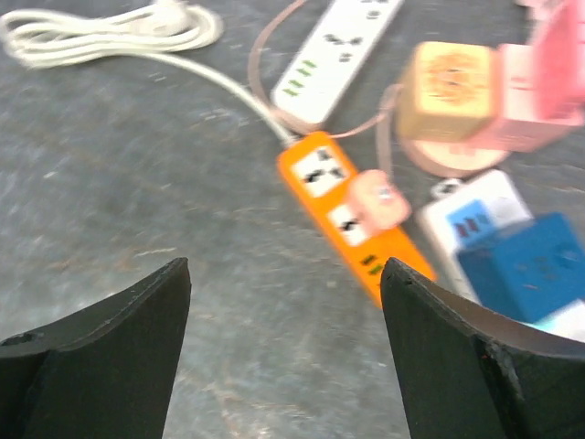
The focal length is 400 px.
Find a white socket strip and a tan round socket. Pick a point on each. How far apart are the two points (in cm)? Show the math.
White socket strip: at (319, 73), depth ≈ 34.0 cm
Tan round socket: at (452, 160), depth ≈ 33.3 cm
Gap in the image plane ≈ 13.5 cm
Depth gap = 34.0 - 33.3 = 0.7 cm
Total distance = √(gap in the image plane² + depth gap²) = √(13.5² + 0.7²) = 13.5 cm
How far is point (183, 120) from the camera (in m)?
0.36
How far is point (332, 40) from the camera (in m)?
0.35
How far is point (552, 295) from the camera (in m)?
0.26
